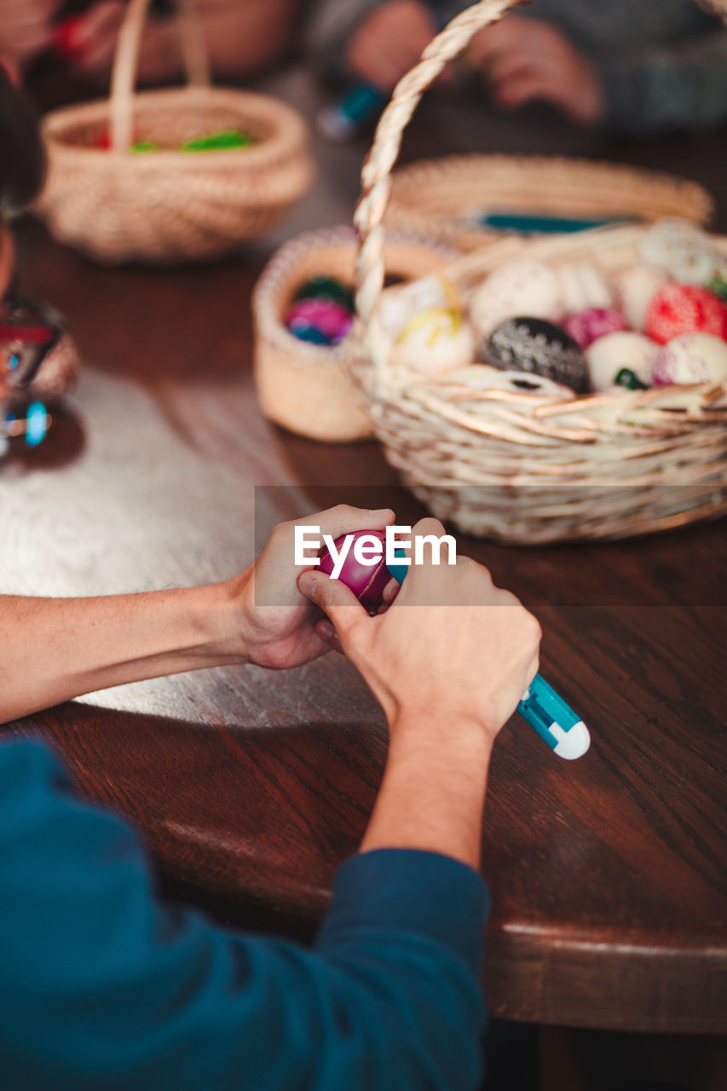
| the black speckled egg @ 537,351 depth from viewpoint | 69.8 centimetres |
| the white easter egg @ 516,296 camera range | 74.1 centimetres |
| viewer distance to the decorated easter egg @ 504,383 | 68.7 centimetres |
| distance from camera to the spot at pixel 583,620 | 68.8 centimetres |
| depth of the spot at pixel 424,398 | 66.7 centimetres |
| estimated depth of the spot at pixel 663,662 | 66.2 centimetres |
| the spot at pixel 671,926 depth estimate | 54.2 centimetres |
